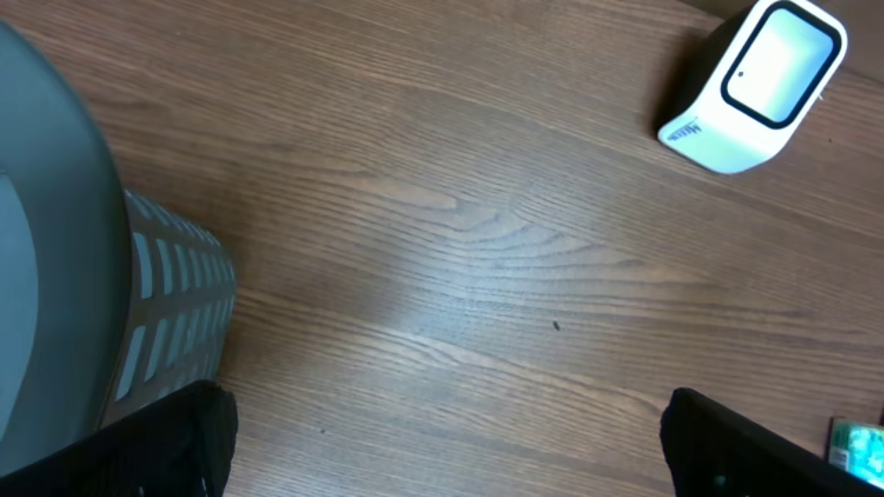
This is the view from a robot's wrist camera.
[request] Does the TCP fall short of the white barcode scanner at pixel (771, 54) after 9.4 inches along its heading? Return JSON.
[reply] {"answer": true}
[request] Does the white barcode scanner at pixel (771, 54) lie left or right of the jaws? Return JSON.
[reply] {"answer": "right"}
